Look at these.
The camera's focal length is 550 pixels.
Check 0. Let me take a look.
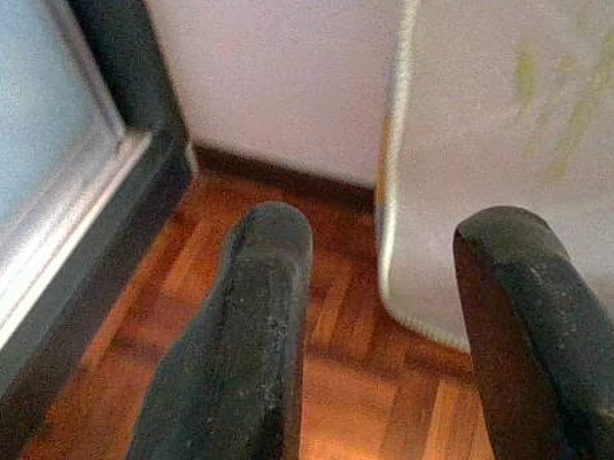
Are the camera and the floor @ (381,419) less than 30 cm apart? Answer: no
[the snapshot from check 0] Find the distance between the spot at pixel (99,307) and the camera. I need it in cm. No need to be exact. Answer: 77 cm
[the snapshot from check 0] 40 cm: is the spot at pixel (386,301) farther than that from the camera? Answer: yes
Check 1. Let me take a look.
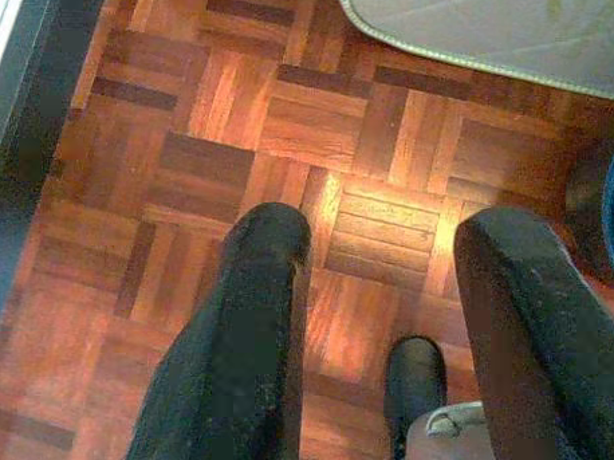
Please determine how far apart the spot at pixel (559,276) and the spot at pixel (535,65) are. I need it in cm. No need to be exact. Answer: 62 cm
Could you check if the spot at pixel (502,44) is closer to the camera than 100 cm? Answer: yes
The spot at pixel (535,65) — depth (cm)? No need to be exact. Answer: 61 cm
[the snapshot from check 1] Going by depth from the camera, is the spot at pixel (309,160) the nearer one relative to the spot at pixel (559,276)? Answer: no
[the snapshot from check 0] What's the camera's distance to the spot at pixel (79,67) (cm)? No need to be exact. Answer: 70 cm
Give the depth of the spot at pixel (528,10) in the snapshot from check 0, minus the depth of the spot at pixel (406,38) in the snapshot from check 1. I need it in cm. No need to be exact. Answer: -33 cm
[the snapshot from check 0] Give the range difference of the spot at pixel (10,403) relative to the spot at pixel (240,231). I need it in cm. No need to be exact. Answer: 56 cm
